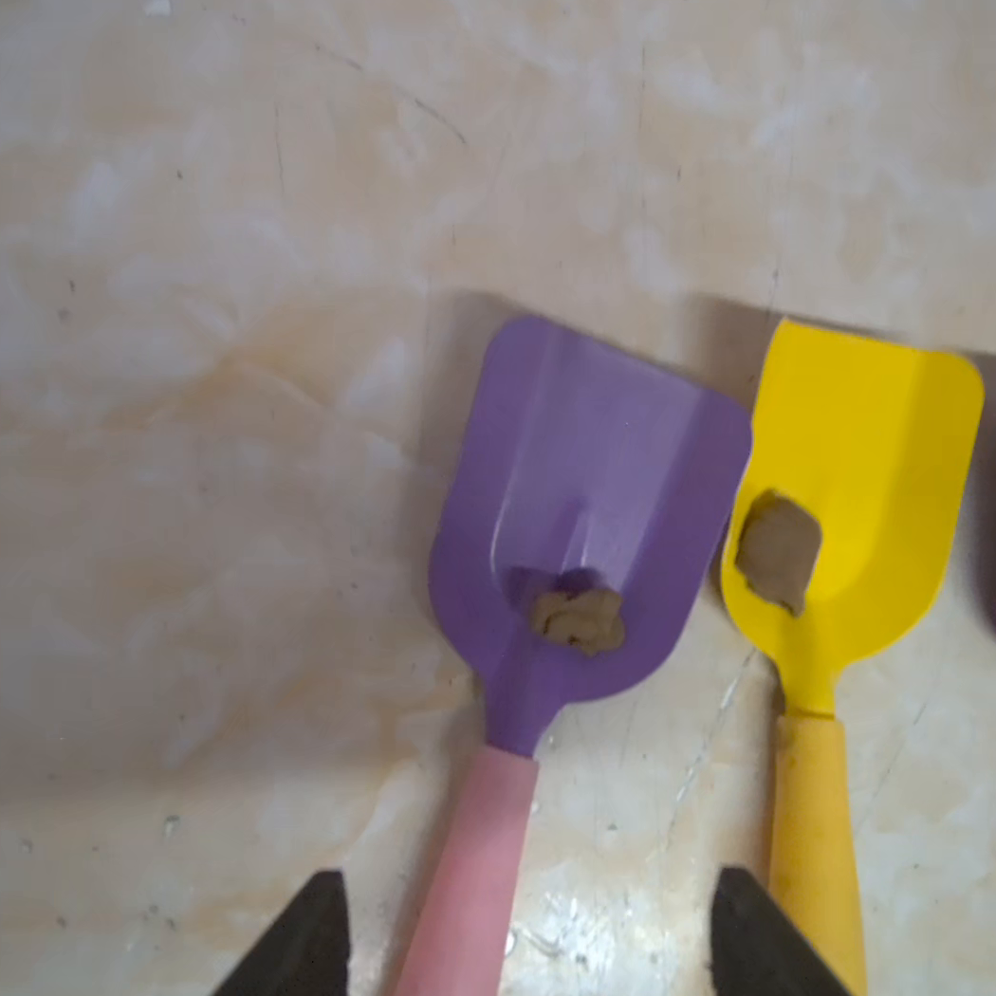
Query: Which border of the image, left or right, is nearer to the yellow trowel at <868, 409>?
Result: Right.
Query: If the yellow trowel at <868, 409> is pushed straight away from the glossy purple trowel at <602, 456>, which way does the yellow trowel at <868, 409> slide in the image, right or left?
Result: Right.
